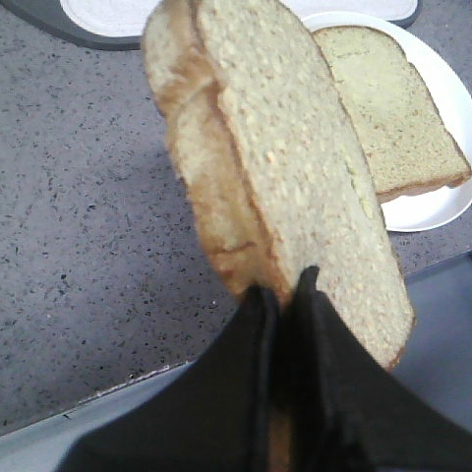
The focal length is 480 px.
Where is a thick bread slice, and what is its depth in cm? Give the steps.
Pixel: (415, 157)
Edges: (362, 26), (427, 191)
Size in pixels = √((427 − 362)² + (191 − 26)²) = 177 px
Real size ≈ 13.7 cm
Depth = focal length × real size ÷ size in pixels = 480 × 13.7 ÷ 177 = 37.2 cm
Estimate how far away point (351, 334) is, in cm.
9.9
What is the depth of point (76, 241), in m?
0.262
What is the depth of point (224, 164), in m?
0.115
